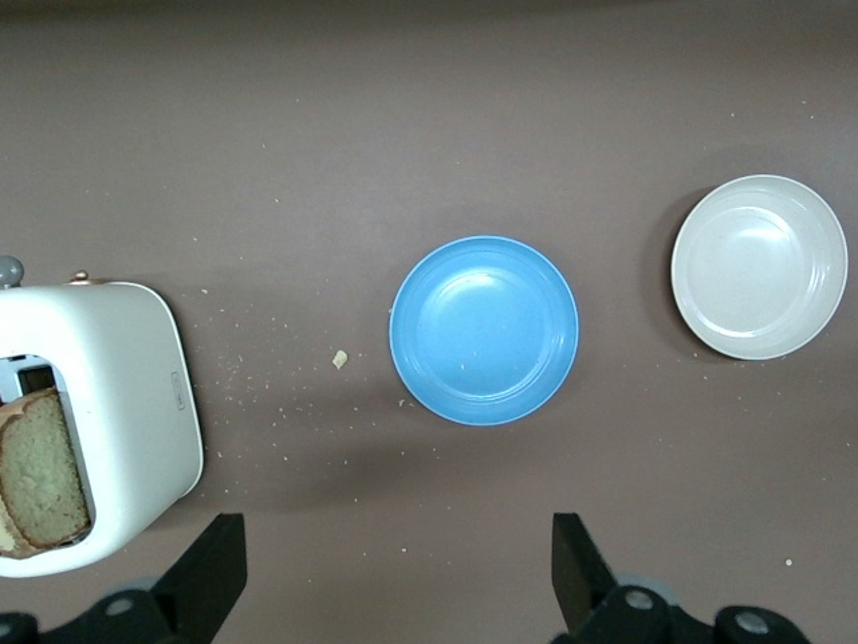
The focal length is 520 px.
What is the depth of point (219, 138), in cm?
52.9
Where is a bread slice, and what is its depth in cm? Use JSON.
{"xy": [43, 503], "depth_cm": 35.6}
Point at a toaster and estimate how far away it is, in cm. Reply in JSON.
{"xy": [97, 341], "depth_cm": 39.8}
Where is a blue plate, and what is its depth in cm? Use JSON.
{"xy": [484, 315], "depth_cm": 55.4}
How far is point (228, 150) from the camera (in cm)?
53.1
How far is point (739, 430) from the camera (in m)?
0.589
